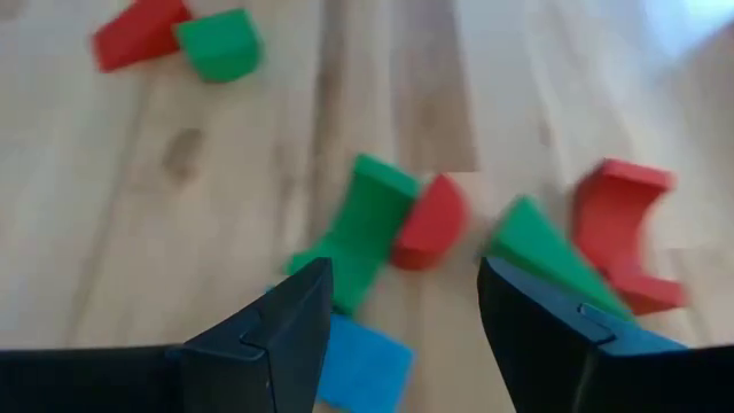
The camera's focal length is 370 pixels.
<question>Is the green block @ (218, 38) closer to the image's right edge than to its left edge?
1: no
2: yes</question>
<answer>1</answer>
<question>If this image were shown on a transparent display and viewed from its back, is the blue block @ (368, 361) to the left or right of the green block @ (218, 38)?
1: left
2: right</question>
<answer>1</answer>
